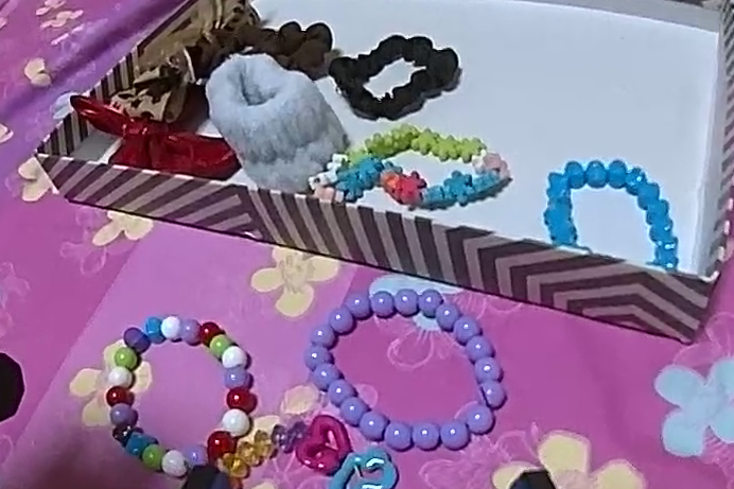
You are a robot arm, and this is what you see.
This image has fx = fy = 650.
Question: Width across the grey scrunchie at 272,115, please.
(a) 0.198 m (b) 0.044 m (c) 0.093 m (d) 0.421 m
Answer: b

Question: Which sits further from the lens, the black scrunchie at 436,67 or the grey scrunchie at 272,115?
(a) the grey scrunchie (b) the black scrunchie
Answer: b

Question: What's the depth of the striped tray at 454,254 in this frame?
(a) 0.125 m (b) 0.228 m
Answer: b

